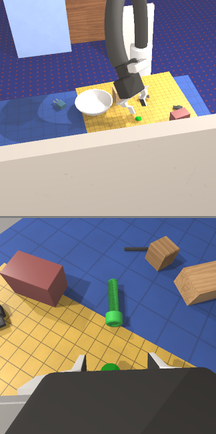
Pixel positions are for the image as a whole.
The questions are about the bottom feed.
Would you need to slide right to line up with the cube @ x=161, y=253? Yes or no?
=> Yes
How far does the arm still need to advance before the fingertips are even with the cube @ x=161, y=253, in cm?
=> 9 centimeters
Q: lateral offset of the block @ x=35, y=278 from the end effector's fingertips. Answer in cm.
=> 8 centimeters left
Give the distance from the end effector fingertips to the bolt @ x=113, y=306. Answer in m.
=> 0.07 meters
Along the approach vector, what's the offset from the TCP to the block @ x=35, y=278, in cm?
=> 5 centimeters
